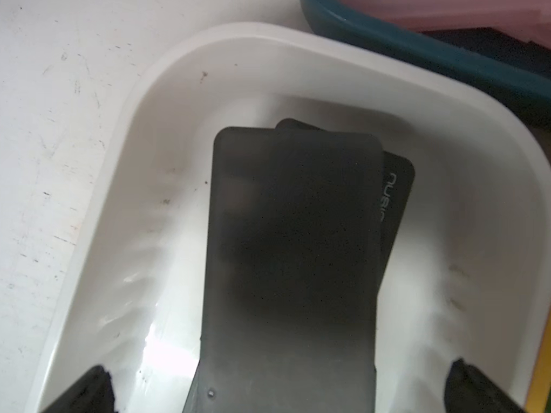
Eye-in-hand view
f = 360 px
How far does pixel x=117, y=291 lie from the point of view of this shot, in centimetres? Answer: About 16.5 centimetres from the camera.
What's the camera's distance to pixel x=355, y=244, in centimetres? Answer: Depth: 13.9 centimetres.
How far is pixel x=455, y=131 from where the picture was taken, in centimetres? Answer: Somewhere near 14.7 centimetres.
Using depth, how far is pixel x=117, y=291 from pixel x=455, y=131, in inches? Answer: About 6.2 inches.
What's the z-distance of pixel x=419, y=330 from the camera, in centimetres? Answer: Estimated at 18.6 centimetres.
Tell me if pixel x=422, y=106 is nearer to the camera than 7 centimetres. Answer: Nope.
